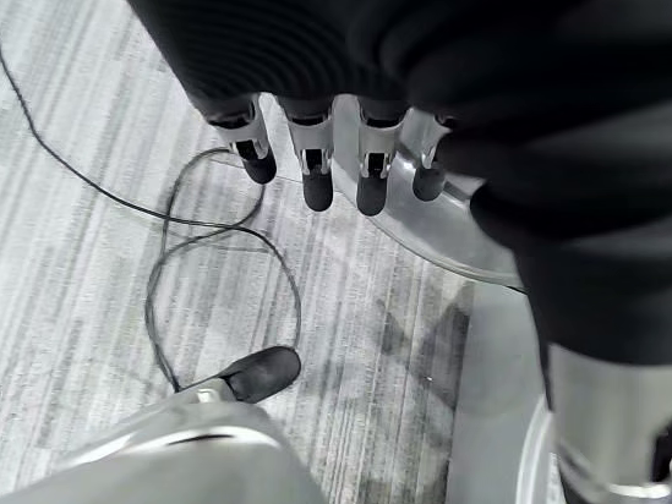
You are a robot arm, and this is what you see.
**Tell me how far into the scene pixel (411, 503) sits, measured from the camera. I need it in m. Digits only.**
0.525

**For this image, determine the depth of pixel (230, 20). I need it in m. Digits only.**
0.068

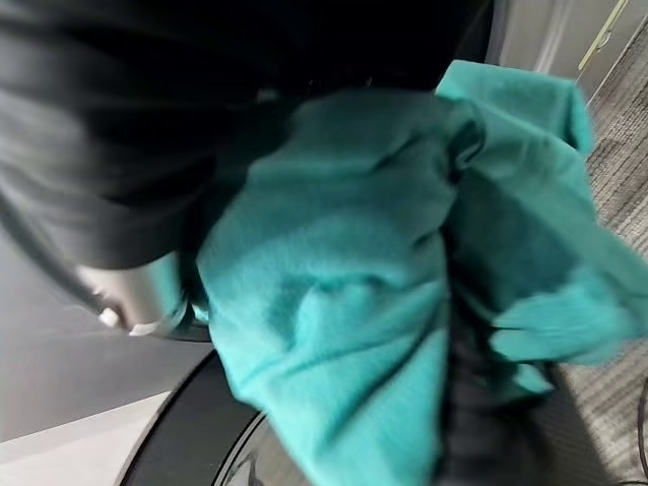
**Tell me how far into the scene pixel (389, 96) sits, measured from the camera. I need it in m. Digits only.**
0.080

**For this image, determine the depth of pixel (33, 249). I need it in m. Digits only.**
0.131

